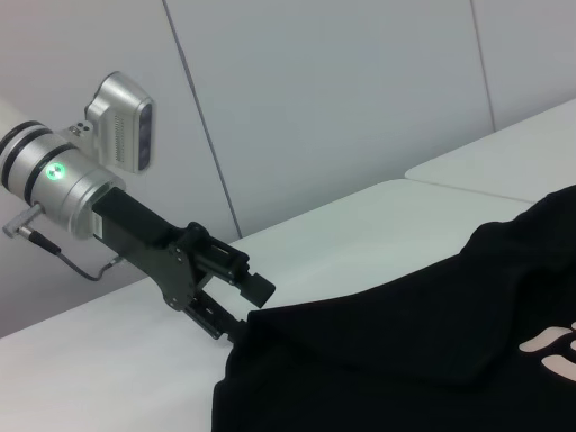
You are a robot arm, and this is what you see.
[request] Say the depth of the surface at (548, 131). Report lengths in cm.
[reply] 88.1 cm.
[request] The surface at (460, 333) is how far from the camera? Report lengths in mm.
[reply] 468 mm.
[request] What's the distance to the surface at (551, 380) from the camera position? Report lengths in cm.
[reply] 39.4 cm.
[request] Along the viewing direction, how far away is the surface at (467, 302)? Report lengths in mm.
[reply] 505 mm.
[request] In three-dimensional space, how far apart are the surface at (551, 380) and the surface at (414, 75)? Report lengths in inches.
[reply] 23.8 in.
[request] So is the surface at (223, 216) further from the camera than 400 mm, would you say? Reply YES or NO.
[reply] YES.
